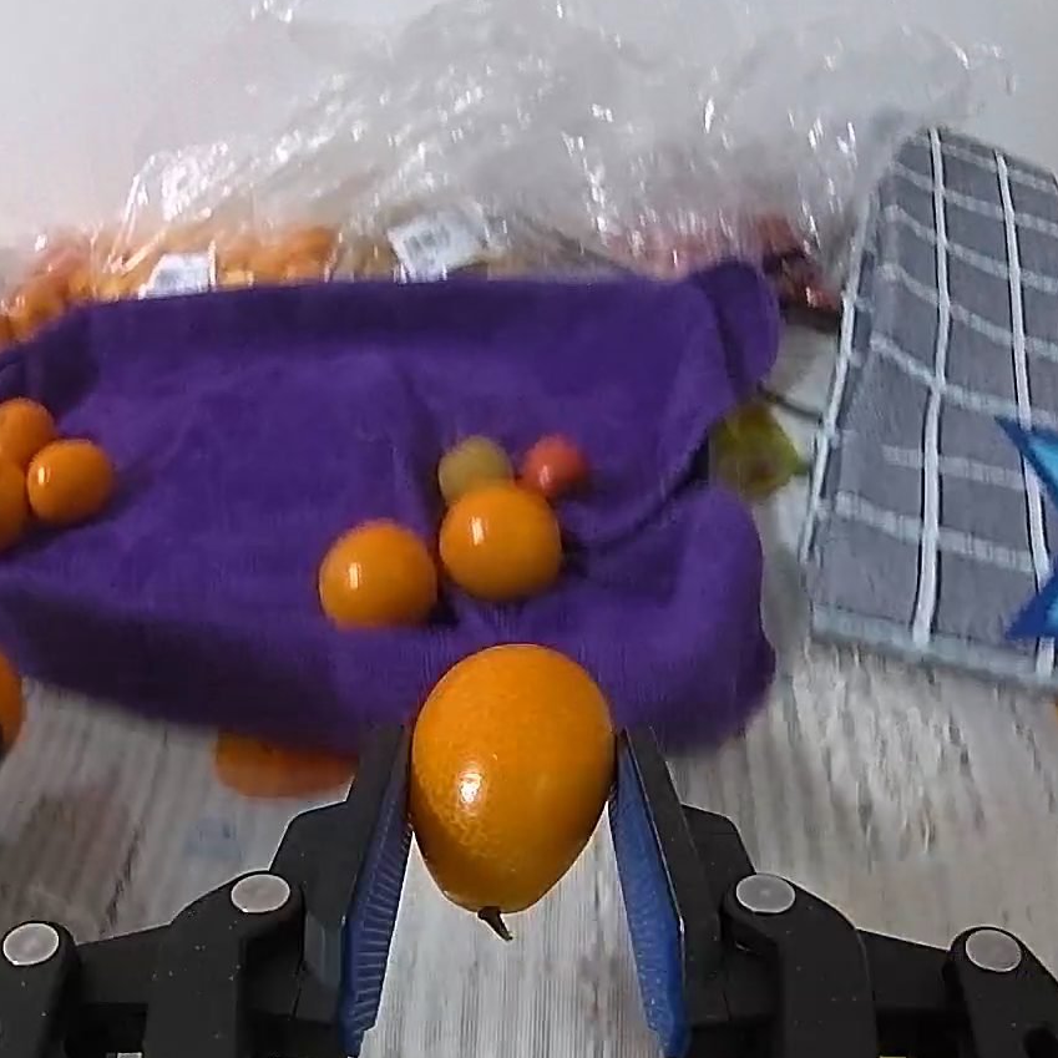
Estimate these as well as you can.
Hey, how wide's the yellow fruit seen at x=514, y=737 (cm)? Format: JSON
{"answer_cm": 2.9}

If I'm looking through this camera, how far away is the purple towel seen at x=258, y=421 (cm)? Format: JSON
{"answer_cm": 31.3}

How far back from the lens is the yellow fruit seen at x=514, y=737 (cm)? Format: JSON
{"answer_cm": 10.6}

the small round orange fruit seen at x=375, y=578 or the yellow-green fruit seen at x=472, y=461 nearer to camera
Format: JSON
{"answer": "small round orange fruit"}

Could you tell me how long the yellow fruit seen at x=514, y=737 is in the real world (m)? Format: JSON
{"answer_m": 0.041}

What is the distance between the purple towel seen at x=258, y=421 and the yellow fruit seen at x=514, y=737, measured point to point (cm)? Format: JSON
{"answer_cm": 24.7}

